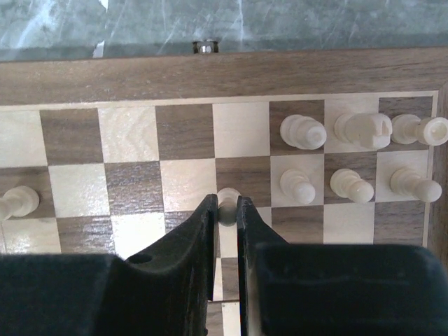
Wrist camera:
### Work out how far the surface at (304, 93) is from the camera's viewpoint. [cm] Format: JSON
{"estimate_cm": 16.3}

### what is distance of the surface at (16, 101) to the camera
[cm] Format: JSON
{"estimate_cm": 16.6}

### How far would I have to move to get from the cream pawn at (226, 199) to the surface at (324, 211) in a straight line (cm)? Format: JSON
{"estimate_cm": 5.8}

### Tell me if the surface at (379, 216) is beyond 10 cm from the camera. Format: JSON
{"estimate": true}

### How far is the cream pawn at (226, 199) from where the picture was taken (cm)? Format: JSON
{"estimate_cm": 16.8}

